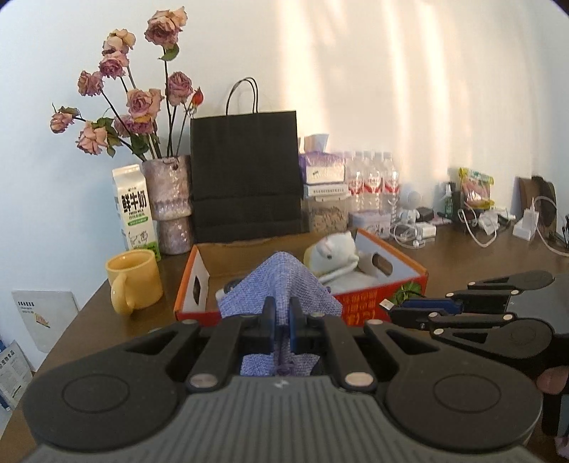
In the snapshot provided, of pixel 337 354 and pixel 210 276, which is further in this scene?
pixel 210 276

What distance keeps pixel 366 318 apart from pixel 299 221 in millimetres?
364

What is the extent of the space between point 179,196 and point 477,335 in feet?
2.031

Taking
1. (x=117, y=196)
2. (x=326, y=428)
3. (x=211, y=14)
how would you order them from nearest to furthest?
(x=326, y=428) → (x=117, y=196) → (x=211, y=14)

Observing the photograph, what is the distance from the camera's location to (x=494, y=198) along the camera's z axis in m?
0.867

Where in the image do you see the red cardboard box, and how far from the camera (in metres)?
(405,262), 0.377 metres

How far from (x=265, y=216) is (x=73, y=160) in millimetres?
642

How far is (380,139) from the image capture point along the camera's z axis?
2.411 feet

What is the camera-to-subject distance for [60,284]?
72.2 centimetres

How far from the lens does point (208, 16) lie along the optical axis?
0.549 meters

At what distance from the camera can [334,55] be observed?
2.100ft

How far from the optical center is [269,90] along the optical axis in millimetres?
652

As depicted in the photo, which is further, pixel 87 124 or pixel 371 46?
pixel 371 46

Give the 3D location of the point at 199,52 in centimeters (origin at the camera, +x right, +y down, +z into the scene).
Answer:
(-23.3, -51.7, 58.6)

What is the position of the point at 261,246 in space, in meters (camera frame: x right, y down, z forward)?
(-0.039, 0.016, 0.506)

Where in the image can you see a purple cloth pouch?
(281, 285)

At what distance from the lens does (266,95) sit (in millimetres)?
655

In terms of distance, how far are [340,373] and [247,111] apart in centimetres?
72.1

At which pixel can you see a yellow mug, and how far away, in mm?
[133, 280], 380 mm

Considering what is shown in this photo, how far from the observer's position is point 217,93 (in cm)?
63.4
